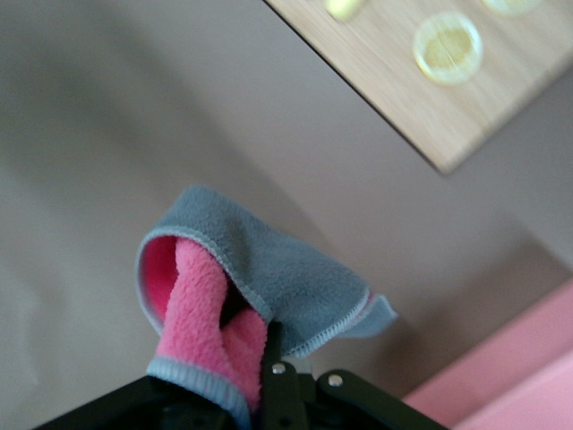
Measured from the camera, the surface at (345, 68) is 36cm away.
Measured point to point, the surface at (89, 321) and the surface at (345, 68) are 49cm apart.
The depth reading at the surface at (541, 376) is 29cm.
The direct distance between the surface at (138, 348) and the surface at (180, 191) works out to 24cm.
